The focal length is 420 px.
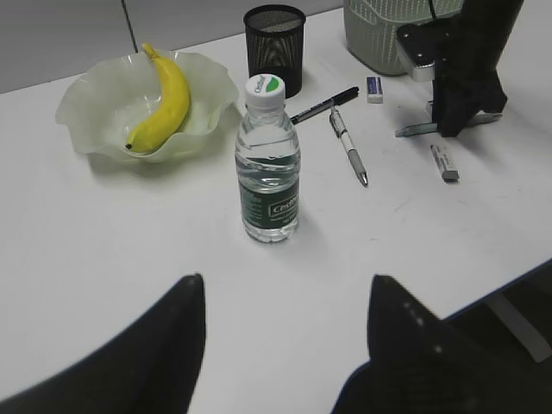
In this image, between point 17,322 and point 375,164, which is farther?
point 375,164

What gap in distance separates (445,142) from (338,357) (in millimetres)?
313

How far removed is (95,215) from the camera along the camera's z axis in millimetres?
462

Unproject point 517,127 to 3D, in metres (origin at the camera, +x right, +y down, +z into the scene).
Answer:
(0.312, -0.082, 0.553)

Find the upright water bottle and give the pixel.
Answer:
(268, 164)

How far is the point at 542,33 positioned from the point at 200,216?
0.66m

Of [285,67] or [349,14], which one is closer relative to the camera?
[285,67]

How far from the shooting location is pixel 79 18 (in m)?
0.61

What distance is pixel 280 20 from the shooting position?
1.928ft

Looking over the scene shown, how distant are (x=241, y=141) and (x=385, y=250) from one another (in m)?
0.18

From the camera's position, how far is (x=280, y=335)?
365 mm

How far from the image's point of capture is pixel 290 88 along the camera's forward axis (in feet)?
1.97

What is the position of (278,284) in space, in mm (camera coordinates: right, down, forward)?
(2, 88, 400)

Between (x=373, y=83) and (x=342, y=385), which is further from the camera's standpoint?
(x=373, y=83)

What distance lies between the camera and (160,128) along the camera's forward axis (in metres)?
0.51

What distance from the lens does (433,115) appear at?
0.55 meters

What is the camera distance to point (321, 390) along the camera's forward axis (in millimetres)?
335

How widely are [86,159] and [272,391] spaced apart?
355mm
